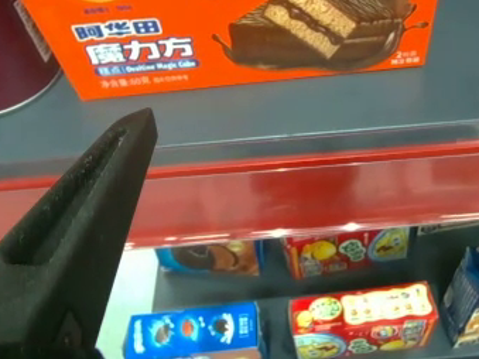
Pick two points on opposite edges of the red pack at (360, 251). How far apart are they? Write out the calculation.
Physical span ≈ 14.6 cm
Edge pixels: (287, 258), (408, 247)
Apparent span = √((408 - 287)² + (258 - 247)²) = 121 px
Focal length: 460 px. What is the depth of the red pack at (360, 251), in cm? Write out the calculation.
Distance = focal length × physical span / apparent span = 460 × 14.6 / 121 = 55.5 cm
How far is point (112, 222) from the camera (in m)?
0.098
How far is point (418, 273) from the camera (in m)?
0.563
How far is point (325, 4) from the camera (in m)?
0.193
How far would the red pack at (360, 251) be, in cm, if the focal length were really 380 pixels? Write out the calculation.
Distance = focal length × physical span / apparent span = 380 × 14.6 / 121 = 45.9 cm
